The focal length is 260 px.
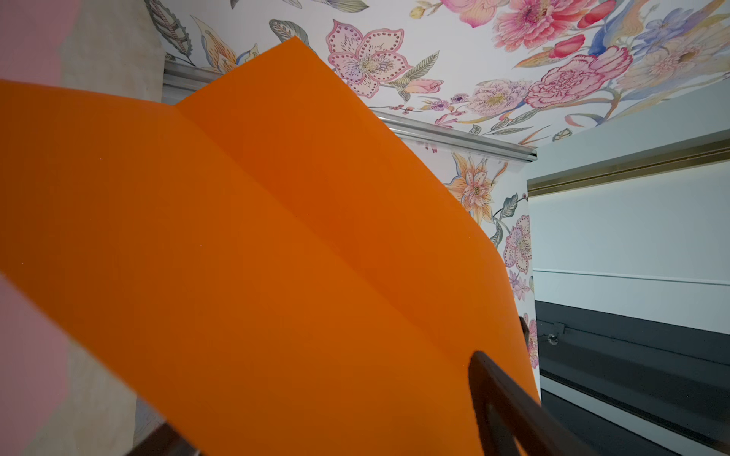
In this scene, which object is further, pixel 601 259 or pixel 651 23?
pixel 601 259

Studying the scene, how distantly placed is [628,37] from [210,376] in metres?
0.613

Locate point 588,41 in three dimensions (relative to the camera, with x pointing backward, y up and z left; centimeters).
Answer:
(-38.7, 25.8, -34.4)

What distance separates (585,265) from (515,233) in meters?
1.179

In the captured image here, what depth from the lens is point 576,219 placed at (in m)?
1.581

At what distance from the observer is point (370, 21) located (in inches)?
13.84

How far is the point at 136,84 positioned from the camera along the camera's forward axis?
29.0 centimetres

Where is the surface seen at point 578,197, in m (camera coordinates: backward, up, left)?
(-1.575, 0.143, -1.338)

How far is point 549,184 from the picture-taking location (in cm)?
172.9

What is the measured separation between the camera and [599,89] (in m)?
0.506

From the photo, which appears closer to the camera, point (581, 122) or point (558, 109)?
point (558, 109)

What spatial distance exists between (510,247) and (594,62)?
46.4cm

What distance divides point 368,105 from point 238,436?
0.566m

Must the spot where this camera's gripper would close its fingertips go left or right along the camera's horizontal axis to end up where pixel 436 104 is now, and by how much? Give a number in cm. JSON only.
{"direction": "right", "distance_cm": 16.2}

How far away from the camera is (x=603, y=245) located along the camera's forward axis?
1460 mm

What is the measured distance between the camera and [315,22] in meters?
0.351

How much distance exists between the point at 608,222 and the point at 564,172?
37.5 cm

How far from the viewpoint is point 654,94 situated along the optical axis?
522 millimetres

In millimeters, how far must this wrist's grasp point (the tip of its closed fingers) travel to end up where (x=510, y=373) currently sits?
119

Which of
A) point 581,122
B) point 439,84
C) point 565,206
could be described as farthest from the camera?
point 565,206

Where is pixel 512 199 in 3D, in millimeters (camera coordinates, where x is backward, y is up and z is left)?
(-780, 65, -460)

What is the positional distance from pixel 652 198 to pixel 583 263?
17.66 inches

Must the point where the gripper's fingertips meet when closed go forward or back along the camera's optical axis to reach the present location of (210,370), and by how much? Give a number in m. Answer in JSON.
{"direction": "back", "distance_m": 0.025}

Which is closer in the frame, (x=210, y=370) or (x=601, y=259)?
(x=210, y=370)

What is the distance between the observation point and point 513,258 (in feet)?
2.493

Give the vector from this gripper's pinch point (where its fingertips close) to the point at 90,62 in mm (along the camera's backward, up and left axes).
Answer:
(-113, 172, 221)

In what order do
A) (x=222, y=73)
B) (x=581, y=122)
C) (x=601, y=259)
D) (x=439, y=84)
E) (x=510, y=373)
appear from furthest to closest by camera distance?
(x=601, y=259)
(x=581, y=122)
(x=439, y=84)
(x=222, y=73)
(x=510, y=373)
